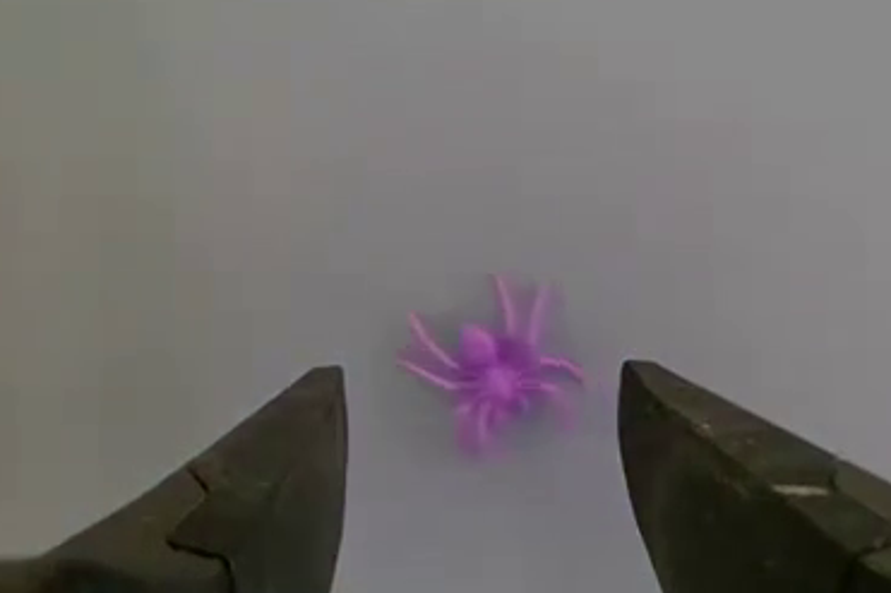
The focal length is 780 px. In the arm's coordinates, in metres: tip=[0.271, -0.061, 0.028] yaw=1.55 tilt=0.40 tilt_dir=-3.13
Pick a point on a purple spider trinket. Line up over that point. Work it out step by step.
Purple spider trinket: pixel (483, 370)
Spot straight below the gripper: (464, 387)
Gap right in the image ≈ 0.004 m
Gap up in the image ≈ 0.003 m
Image right, in the arm's axes = (cos(yaw), sin(yaw)) = (cos(1.55), sin(1.55)) = (0.021, 1.000)
Image up, in the arm's axes = (-sin(yaw), cos(yaw)) = (-1.000, 0.021)
Move = gap right * image right + gap up * image up = 0.004 * (0.021, 1.000) + 0.003 * (-1.000, 0.021) = (-0.003, 0.004) m
Target = tip + move = (0.271, -0.061) + (-0.003, 0.004) = (0.268, -0.057) m
Length of the move = sqrt((-0.003)^2 + 0.004^2) = 0.005 m
Lined up already (within 0.02 m)? 0.005 < 0.02, so yes
